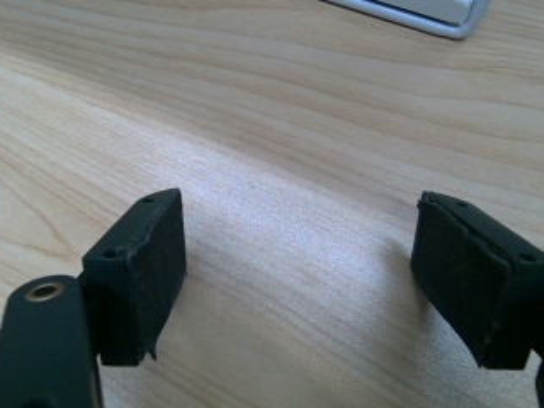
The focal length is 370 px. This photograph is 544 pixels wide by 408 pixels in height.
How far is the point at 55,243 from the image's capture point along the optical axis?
109 mm

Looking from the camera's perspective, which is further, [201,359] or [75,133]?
[75,133]

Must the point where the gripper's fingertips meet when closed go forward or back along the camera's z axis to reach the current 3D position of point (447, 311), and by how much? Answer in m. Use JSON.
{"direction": "back", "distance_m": 0.033}

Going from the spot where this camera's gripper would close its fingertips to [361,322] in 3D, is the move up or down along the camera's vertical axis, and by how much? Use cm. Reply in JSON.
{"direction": "down", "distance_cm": 2.5}

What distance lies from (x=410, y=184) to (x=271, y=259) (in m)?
0.052

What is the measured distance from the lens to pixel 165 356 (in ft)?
0.311

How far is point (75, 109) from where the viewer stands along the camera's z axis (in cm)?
13.4

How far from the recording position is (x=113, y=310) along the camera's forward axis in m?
0.065

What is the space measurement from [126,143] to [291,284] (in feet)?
0.243

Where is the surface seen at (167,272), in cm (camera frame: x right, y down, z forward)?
(-2.3, 1.5, 8.0)

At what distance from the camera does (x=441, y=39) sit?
0.504 feet

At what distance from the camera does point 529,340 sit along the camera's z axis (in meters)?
0.066

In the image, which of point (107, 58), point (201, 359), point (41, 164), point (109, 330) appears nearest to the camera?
point (109, 330)

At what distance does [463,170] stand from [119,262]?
4.33 inches

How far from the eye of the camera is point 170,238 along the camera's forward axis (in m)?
0.083

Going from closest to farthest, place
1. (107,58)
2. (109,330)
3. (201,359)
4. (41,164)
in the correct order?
(109,330) → (201,359) → (41,164) → (107,58)

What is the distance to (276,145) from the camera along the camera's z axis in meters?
0.127

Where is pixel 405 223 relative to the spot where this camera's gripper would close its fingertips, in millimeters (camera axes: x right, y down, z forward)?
(33, 0, 1)

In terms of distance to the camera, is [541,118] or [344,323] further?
[541,118]

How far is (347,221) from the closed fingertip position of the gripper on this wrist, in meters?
0.015

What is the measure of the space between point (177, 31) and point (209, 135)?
5.8 cm

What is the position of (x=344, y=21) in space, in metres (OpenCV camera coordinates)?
(0.031, -0.079, 0.158)

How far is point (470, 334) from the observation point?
7.2cm

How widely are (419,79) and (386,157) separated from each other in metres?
0.041

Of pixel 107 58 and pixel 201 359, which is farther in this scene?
pixel 107 58

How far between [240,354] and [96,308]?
0.044m

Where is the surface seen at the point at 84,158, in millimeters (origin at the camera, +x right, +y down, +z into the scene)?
(-63, -15, 124)
